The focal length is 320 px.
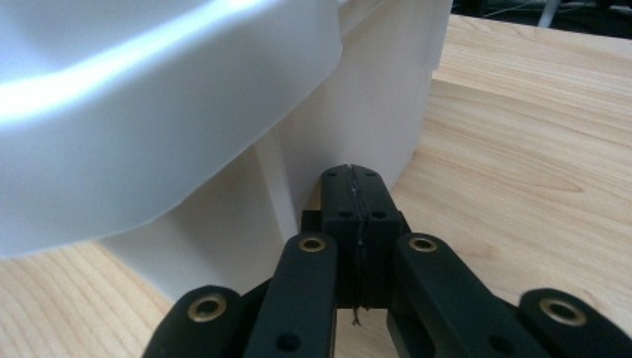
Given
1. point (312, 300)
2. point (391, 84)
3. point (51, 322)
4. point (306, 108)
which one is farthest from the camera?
point (51, 322)

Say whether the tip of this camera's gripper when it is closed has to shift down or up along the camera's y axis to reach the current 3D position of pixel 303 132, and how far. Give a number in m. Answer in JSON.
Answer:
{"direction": "up", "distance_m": 0.021}

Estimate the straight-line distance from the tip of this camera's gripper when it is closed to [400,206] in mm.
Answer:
76

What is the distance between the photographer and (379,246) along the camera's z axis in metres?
0.079

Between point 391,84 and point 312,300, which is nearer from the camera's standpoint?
point 312,300

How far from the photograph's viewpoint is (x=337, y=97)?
9.3 centimetres

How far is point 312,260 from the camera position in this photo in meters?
0.069

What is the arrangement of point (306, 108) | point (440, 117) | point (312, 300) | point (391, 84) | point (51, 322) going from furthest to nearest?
1. point (440, 117)
2. point (51, 322)
3. point (391, 84)
4. point (306, 108)
5. point (312, 300)

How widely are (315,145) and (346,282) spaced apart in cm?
3.9

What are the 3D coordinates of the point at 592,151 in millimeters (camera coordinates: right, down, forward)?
(164, -17, 189)

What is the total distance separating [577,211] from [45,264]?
28.6 cm

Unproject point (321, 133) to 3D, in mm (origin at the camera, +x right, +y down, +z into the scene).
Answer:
(2, -13, 94)

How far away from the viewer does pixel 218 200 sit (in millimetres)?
78

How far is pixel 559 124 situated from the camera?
20.7cm

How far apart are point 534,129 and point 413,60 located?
11.9 centimetres

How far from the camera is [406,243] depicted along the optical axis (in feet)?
0.243

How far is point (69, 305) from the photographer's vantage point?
0.161 m

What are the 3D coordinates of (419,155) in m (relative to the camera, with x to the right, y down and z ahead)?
(0.066, -0.015, 0.202)

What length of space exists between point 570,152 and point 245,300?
21.2 cm

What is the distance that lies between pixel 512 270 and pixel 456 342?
12.1 cm

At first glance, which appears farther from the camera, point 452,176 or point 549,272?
point 452,176

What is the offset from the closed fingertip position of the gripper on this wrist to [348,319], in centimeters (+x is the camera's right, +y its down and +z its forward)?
(0.5, 4.9, 1.8)

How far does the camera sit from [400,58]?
125 millimetres

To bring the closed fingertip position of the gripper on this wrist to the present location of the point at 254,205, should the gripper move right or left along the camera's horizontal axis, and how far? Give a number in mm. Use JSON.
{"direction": "left", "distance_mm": 25}

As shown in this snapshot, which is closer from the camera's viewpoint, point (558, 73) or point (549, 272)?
point (549, 272)

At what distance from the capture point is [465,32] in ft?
0.995

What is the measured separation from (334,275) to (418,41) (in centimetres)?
11.5
